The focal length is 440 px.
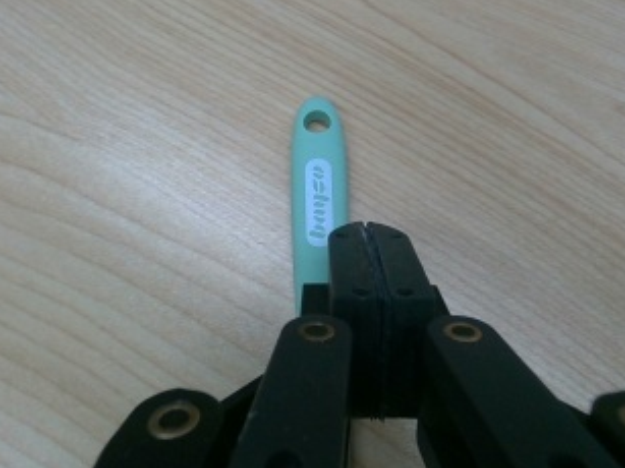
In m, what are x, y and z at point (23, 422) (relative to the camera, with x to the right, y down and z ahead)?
(-0.071, 0.047, 0.111)

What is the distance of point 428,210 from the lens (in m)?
0.122

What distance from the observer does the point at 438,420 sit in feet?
0.226

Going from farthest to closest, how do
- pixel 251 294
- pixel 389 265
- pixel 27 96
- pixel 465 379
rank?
pixel 27 96
pixel 251 294
pixel 389 265
pixel 465 379

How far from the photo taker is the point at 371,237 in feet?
0.319

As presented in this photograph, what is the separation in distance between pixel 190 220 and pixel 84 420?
56mm

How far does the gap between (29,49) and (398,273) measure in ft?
0.457

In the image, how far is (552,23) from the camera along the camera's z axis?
138 millimetres

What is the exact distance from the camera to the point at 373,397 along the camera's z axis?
0.259 ft

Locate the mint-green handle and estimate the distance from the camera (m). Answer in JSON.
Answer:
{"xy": [318, 186], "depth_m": 0.117}

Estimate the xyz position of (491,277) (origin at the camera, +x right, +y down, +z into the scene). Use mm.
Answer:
(48, 12, 116)

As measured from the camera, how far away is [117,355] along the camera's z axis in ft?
0.377

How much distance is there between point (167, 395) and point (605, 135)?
5.30 inches

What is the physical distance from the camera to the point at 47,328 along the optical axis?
11.8 cm

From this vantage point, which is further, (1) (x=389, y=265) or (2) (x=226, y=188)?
(2) (x=226, y=188)

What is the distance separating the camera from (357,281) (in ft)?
0.264

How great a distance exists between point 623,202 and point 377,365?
92mm
